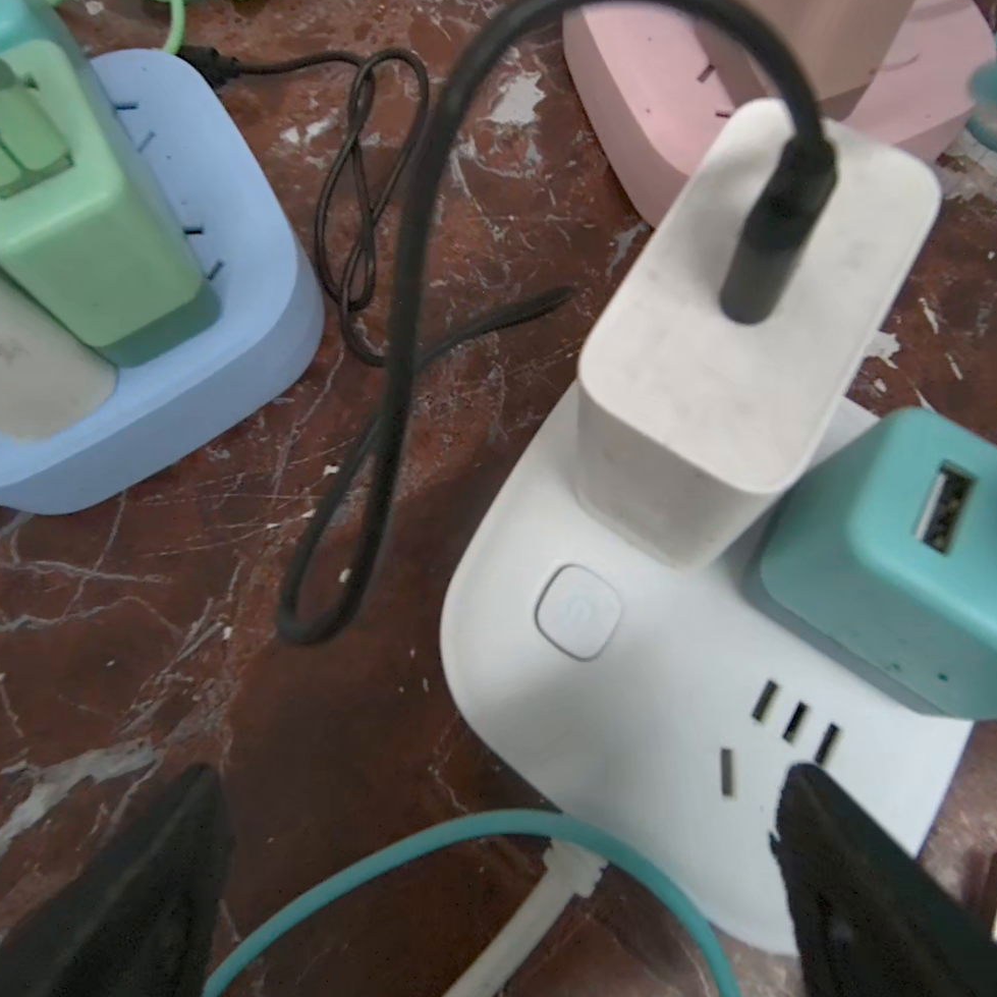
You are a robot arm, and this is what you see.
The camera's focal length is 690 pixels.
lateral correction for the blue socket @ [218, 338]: Left: 6.4 centimetres.
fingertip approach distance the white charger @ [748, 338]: 2.4 centimetres.
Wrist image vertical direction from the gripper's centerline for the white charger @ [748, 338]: Up.
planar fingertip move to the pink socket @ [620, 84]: Right: 3.3 centimetres, then up: 8.0 centimetres.
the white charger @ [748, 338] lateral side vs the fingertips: Right.
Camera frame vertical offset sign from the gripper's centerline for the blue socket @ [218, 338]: Up.
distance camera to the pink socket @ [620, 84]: 17.8 centimetres.
